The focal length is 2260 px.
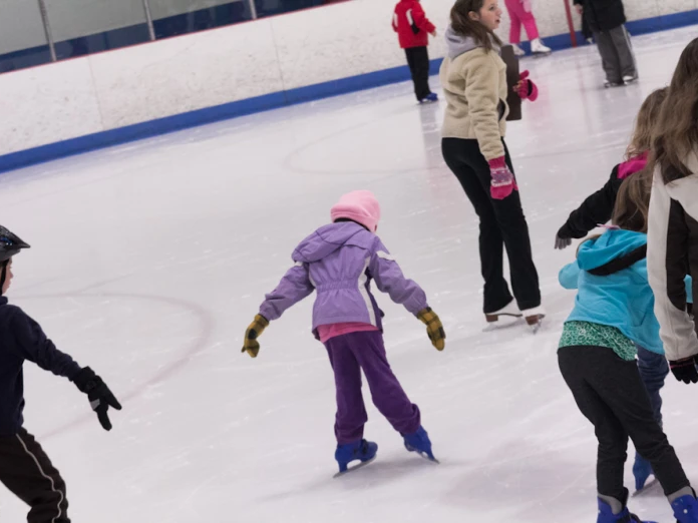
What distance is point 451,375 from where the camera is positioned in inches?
330

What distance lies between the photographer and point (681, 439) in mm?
6346

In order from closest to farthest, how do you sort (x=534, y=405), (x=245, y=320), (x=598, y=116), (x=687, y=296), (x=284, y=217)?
(x=687, y=296)
(x=534, y=405)
(x=245, y=320)
(x=284, y=217)
(x=598, y=116)

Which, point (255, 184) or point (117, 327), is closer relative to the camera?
point (117, 327)

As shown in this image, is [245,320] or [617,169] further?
[245,320]

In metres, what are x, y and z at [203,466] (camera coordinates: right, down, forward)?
(-0.48, 0.68, 7.48)

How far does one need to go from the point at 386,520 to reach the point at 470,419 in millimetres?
1263

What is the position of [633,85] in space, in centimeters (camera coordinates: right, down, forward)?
(262, -162, 2081)

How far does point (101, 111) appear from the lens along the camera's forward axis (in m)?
28.7

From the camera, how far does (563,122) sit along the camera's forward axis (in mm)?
18209

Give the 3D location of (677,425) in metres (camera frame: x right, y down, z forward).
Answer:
(0.95, 0.47, 6.55)

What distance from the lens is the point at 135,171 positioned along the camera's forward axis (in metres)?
22.9

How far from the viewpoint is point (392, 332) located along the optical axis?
972 centimetres

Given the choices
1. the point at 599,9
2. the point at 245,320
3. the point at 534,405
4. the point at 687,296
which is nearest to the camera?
the point at 687,296

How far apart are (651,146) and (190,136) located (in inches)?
908

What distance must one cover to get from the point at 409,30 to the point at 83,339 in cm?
1504

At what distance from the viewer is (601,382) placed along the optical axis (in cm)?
528

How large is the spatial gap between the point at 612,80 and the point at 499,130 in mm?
12884

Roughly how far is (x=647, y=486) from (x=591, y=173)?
319 inches

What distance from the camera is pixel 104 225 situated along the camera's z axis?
17.5m

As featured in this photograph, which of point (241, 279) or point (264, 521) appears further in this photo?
point (241, 279)

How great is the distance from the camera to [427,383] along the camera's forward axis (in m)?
8.30

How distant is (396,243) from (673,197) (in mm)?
8061
